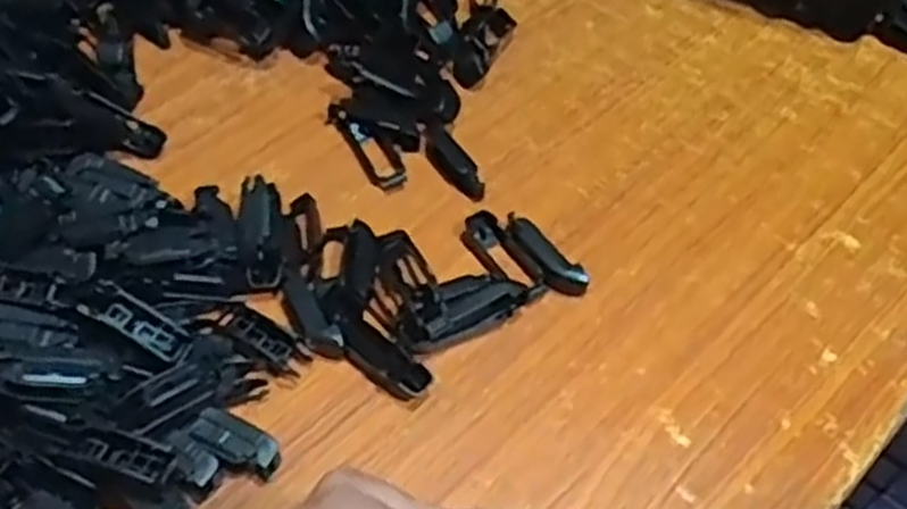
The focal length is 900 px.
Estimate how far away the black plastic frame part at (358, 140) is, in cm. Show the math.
Endpoints: (335, 102), (398, 188)
Real size ≈ 6.1 cm
Size in pixels = √((398 − 335)² + (188 − 102)²) = 107 px
Distance = focal length × real size / size in pixels = 900 × 6.1 / 107 = 51.3 cm
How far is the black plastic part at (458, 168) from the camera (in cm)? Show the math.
Endpoints: (425, 131), (483, 198)
Real size ≈ 4.9 cm
Size in pixels = √((483 − 425)² + (198 − 131)²) = 89 px
Distance = focal length × real size / size in pixels = 900 × 4.9 / 89 = 49.6 cm
